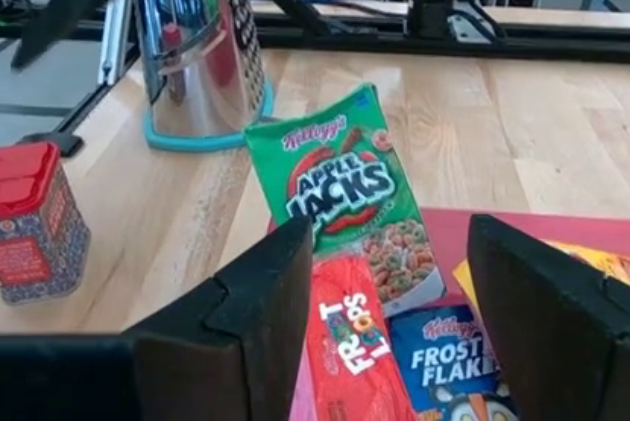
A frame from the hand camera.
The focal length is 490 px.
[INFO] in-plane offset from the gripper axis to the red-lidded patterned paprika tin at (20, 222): left: 19.4 cm, down: 8.1 cm
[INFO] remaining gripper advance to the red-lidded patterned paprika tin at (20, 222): 15.1 cm
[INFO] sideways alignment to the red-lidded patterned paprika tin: left: 19.4 cm
